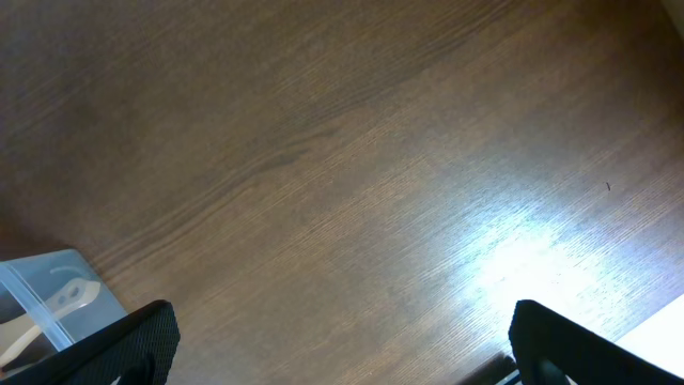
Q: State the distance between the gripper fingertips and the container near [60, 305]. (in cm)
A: 30.4 cm
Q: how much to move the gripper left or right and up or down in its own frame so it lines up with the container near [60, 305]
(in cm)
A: 23.2 cm to the left, 13.3 cm down
